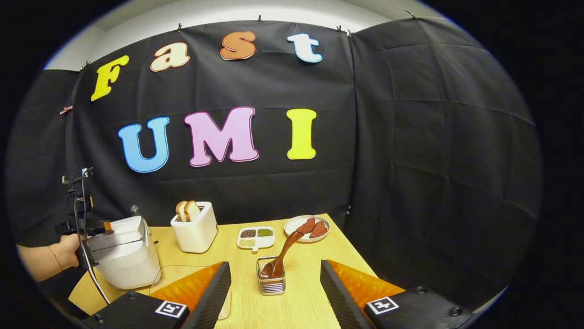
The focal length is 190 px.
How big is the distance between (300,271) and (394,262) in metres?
0.654

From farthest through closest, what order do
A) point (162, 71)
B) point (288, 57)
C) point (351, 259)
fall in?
1. point (288, 57)
2. point (162, 71)
3. point (351, 259)

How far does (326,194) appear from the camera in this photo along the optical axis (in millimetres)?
1051

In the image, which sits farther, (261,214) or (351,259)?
(261,214)

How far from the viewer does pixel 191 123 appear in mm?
785

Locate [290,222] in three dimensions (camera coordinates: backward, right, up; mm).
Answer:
(-777, -4, -293)

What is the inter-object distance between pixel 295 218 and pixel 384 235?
0.542 meters

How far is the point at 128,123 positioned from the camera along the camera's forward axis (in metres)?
0.653

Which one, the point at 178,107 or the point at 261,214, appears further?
the point at 261,214

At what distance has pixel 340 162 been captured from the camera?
105.1cm

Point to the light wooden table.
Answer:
(272, 326)

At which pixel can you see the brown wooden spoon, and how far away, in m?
(283, 253), 0.440 m

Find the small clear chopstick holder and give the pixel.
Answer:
[271, 284]

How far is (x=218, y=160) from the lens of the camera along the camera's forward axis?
85.3 cm

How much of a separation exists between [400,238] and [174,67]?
1594 mm

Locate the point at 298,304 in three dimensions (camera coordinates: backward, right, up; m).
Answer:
(-0.347, 0.031, -0.415)

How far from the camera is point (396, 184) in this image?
830 millimetres

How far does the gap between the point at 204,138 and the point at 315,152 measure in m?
0.586

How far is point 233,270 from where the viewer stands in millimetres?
484

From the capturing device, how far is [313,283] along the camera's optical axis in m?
0.432
